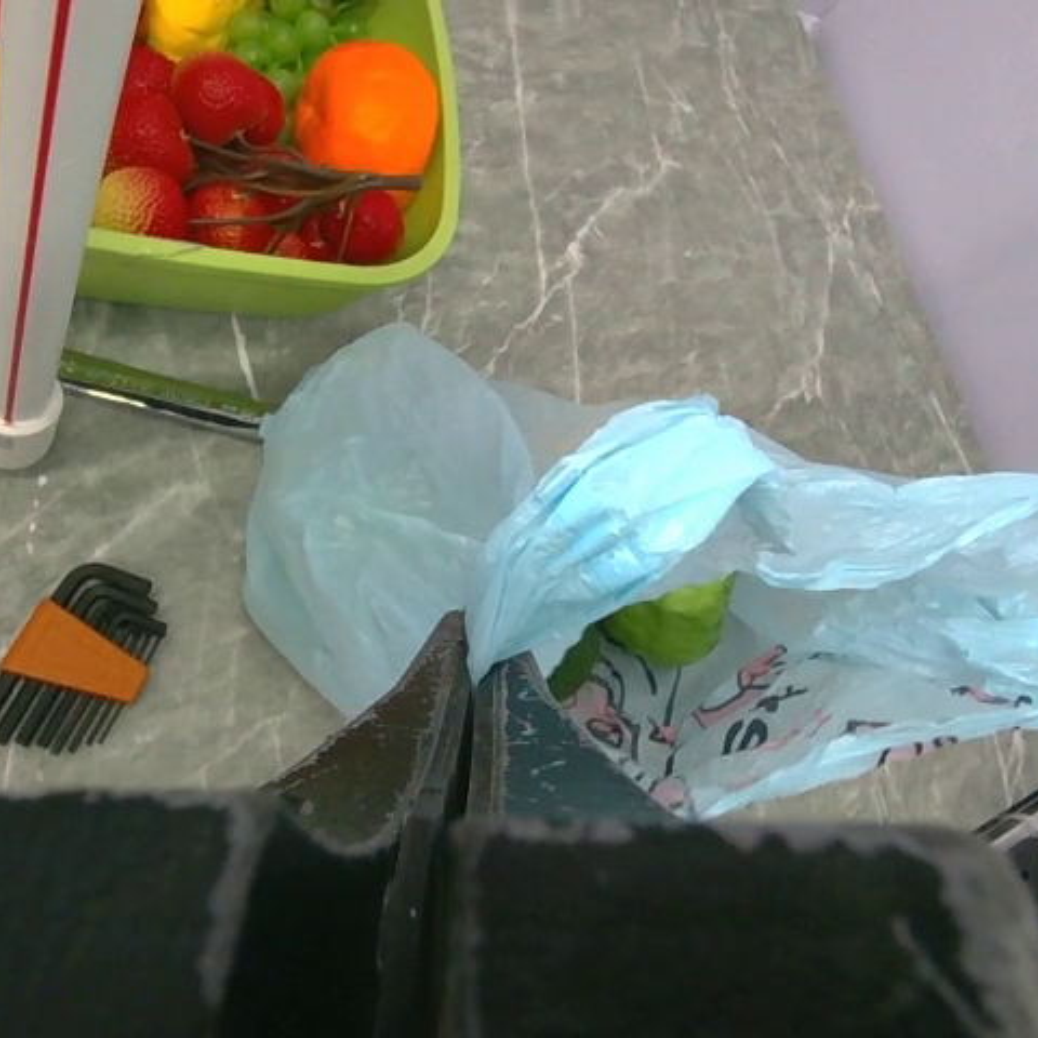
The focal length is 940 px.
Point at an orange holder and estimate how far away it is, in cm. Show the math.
Pixel: (72, 660)
Edge pixels: (22, 632), (131, 701)
Span in the image = √((131 − 22)² + (701 − 632)²) = 129 px
True span ≈ 4.9 cm
Depth = focal length × true span ÷ span in the image = 940 × 4.9 ÷ 129 = 35.7 cm
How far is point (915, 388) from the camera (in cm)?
75.3
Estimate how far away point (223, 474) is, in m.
0.43
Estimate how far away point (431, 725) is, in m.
0.10
